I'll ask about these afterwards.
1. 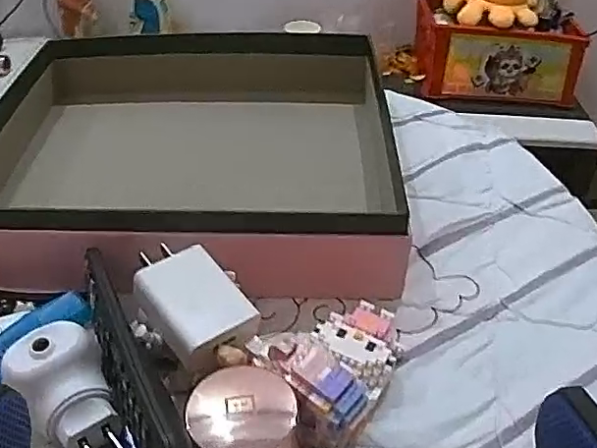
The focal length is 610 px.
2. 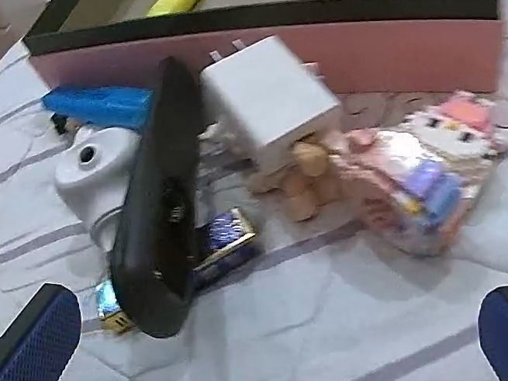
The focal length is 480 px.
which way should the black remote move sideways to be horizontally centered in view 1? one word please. Right
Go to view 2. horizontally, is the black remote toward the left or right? Left
